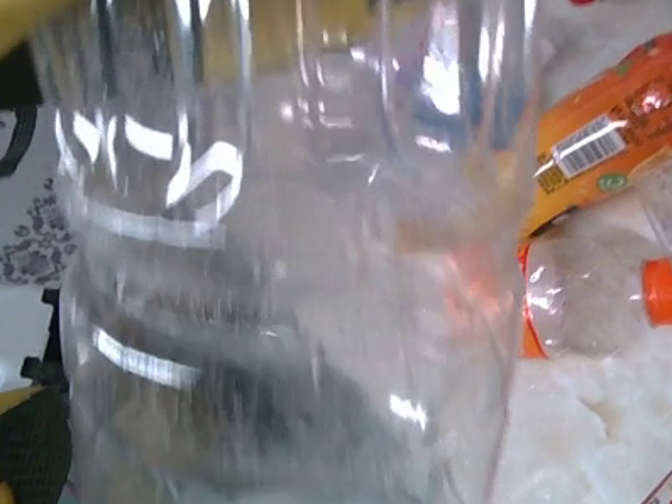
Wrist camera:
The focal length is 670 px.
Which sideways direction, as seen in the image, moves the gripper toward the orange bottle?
right
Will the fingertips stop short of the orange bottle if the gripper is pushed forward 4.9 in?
yep
